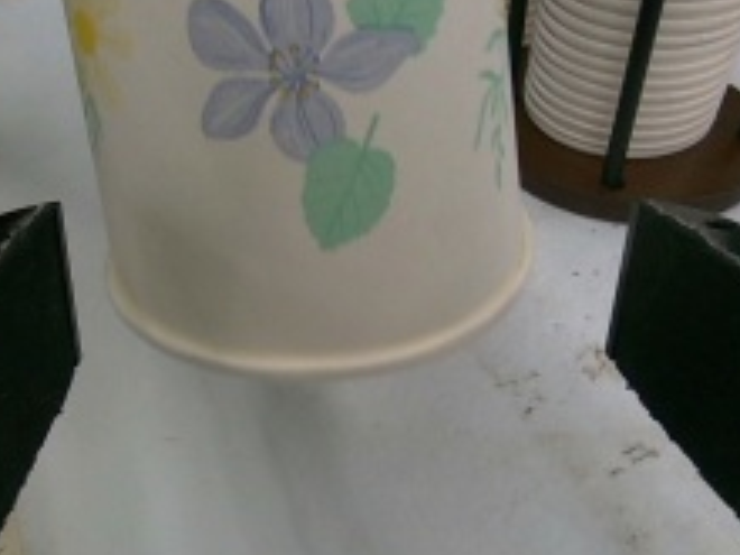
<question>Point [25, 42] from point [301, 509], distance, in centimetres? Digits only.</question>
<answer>31.8</answer>
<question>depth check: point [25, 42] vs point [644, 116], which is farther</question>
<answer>point [25, 42]</answer>
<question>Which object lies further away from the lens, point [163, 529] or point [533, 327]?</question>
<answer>point [533, 327]</answer>
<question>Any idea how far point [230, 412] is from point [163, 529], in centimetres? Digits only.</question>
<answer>4.0</answer>
